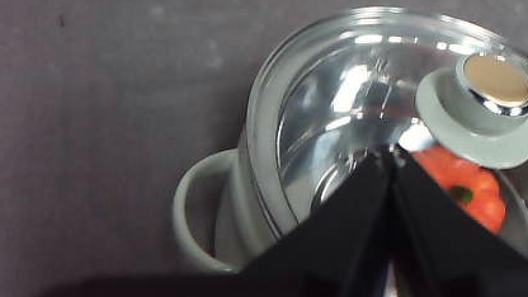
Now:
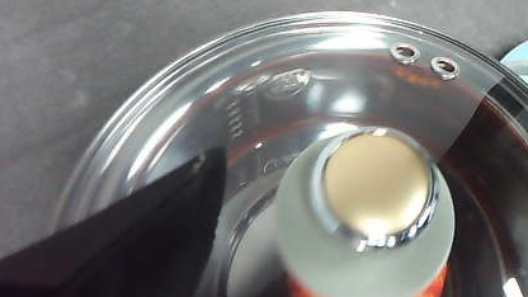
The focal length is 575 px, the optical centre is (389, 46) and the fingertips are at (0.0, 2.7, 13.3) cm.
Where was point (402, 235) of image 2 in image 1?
[508, 110]
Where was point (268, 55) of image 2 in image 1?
[405, 36]
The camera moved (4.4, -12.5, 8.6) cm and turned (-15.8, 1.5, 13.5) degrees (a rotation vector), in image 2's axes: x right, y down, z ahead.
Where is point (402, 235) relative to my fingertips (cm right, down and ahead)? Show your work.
Match in image 1: (508, 110)
Lens distortion: small
Corrected for the turn = (508, 110) rotated by (15.8, -1.5, -13.5) degrees = (487, -76)
Parallax in y = -76 - 235 = -311 px
Pixels from centre = -76 - 46 = -122 px
Depth = (focal length * move down - pixels from centre * move ahead) / parallax = (575 * (-12.5) - (-122) * 8.6) / (-311) = (-7187.5 - (-1049.2)) / (-311) = -6138.3 / (-311) = 19.7 cm
Right of the camera = (x - centre x) * depth / focal length = (402 - 389) * 19.7 / 575 = 0.4 cm
Down from the camera = (y - centre y) * depth / focal length = (235 - 46) * 19.7 / 575 = 6.5 cm
Offset = (right, down, depth) - fingertips = (0.4, 6.5, 19.7) - (0.0, 2.7, 13.3) = (0.4, 3.8, 6.4) cm
If I closed now, would that point be between the fingertips? no
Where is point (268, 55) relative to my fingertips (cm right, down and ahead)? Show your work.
Match in image 1: (405, 36)
Lens distortion: small
Corrected for the turn = (405, 36) rotated by (15.8, -1.5, -13.5) degrees = (368, -128)
Parallax in y = -128 - 55 = -183 px
Pixels from centre = -128 - 46 = -174 px
Depth = (focal length * move down - pixels from centre * move ahead) / parallax = (575 * (-12.5) - (-174) * 8.6) / (-183) = (-7187.5 - (-1496.4)) / (-183) = -5691.1 / (-183) = 31.1 cm
Right of the camera = (x - centre x) * depth / focal length = (268 - 389) * 31.1 / 575 = -6.5 cm
Down from the camera = (y - centre y) * depth / focal length = (55 - 46) * 31.1 / 575 = 0.5 cm
Offset = (right, down, depth) - fingertips = (-6.5, 0.5, 31.1) - (0.0, 2.7, 13.3) = (-6.5, -2.2, 17.8) cm
If I closed now, would that point be between the fingertips? no
